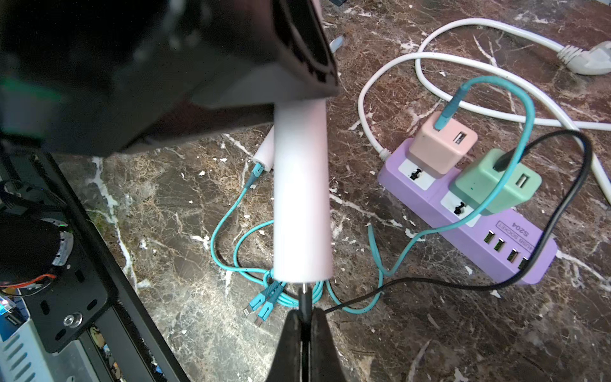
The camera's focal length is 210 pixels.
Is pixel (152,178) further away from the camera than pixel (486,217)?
Yes.
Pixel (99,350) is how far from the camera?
~21.3 centimeters.
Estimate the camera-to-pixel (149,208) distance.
~25.7 centimeters.
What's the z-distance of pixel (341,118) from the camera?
~27.8 centimeters.
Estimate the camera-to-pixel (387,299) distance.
~20.8 centimeters.
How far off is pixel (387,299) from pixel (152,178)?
~30.1 centimeters.
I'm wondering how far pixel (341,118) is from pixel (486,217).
~18.2 centimeters.
